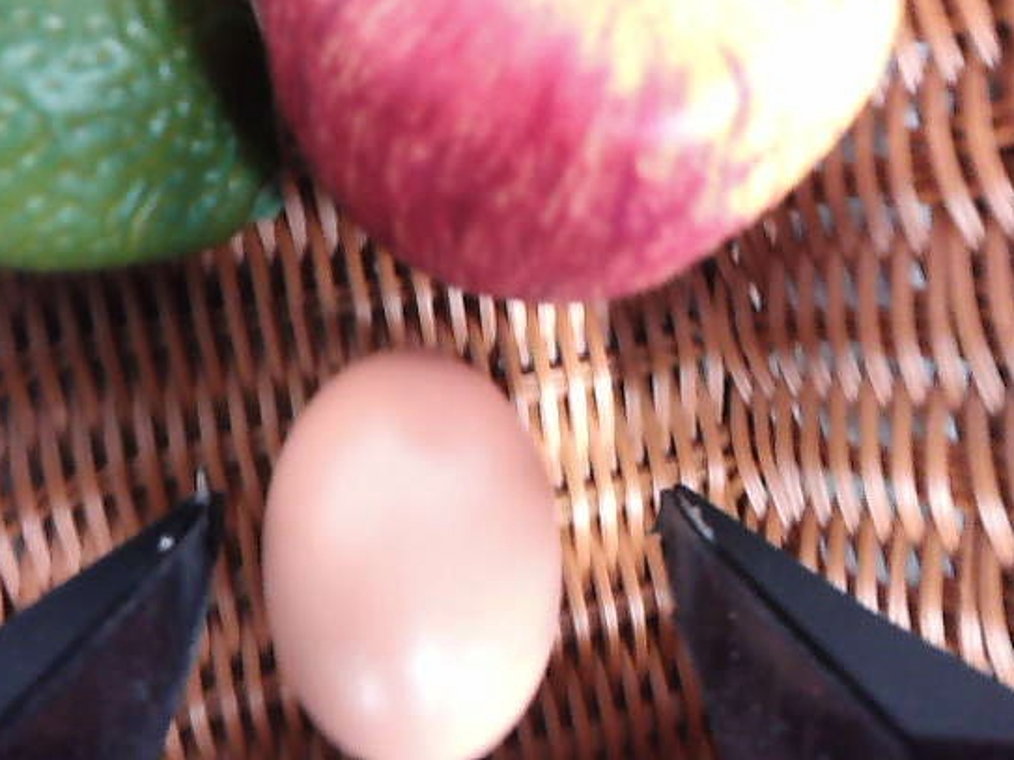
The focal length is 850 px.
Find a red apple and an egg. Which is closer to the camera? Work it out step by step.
Red apple: pixel (551, 111), depth ≈ 7.7 cm
Egg: pixel (415, 555), depth ≈ 11.3 cm
Depths: 7.7 < 11.3
Closer: red apple
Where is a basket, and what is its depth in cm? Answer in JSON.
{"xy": [822, 378], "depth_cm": 13.4}
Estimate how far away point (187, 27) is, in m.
0.10
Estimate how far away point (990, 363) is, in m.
0.11
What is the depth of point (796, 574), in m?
0.10
